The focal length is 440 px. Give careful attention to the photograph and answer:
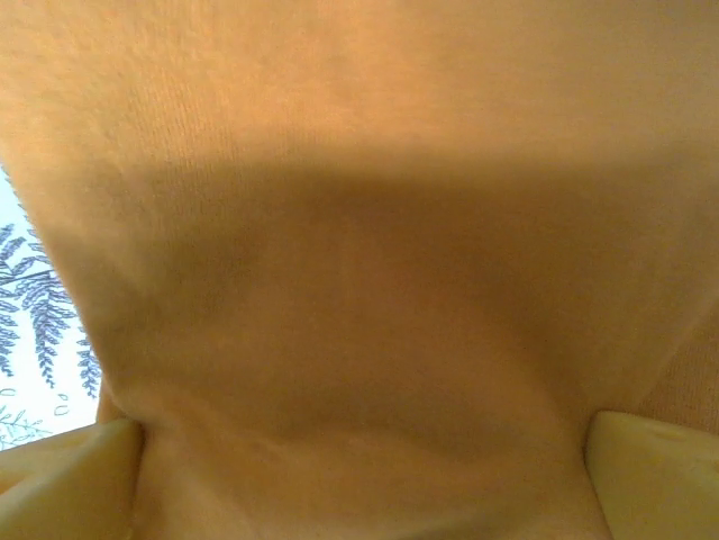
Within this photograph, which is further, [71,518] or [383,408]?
[383,408]

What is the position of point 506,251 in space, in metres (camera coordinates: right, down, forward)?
(0.029, -0.004, 0.090)

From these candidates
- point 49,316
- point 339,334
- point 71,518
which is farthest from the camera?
point 49,316

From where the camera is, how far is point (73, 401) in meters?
0.135

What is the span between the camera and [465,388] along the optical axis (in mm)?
95

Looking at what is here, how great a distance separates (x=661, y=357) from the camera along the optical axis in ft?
0.311

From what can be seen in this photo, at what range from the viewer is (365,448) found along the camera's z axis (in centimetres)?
9.8

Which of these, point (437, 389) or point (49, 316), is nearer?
point (437, 389)

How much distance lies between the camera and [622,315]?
3.63 inches

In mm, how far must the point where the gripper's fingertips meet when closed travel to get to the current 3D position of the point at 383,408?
7

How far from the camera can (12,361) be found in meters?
0.133

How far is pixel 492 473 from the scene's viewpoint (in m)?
0.097

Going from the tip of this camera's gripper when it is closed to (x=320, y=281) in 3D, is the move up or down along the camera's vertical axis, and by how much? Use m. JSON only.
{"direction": "up", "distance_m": 0.033}

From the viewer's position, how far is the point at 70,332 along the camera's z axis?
0.132 meters

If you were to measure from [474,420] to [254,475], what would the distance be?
0.050 m

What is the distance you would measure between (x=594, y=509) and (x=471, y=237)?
0.066m

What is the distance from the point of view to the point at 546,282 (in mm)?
91

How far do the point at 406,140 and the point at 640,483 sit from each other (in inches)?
3.00

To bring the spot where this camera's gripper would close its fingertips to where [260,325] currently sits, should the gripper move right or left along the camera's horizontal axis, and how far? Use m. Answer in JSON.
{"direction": "left", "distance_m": 0.023}

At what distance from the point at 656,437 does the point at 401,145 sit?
71 mm

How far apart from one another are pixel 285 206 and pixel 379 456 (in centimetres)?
5.8

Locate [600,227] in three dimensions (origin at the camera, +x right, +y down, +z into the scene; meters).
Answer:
(0.048, -0.009, 0.089)

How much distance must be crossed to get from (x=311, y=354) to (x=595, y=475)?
0.065 m

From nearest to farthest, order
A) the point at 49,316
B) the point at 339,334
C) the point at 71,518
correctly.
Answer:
the point at 71,518, the point at 339,334, the point at 49,316

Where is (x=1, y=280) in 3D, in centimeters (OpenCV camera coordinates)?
(-10.8, 0.3, 13.0)

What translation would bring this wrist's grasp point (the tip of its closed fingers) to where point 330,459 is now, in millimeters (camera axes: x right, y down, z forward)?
(-8, 7, 4)
